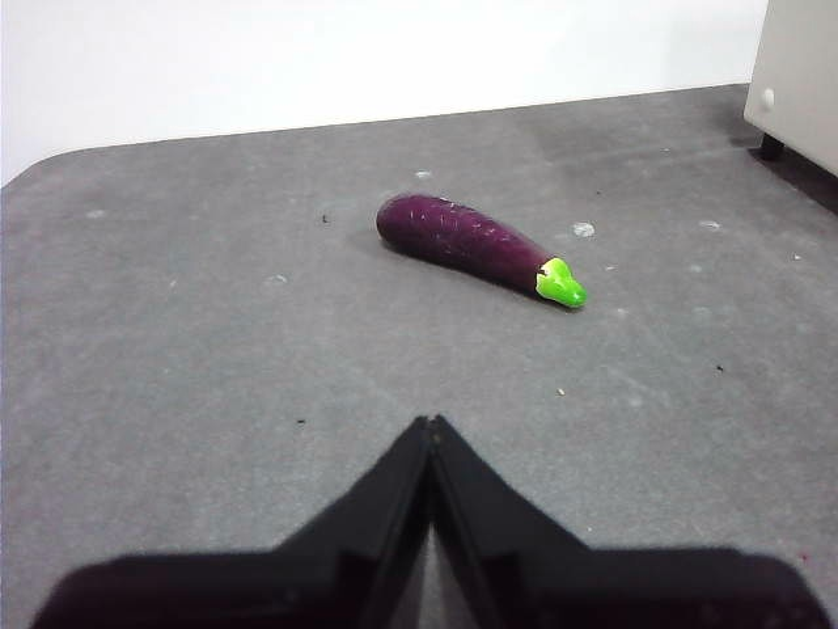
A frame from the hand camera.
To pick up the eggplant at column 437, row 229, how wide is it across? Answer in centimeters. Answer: 3.8 cm
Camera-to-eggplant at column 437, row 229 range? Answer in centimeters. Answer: 40.2 cm
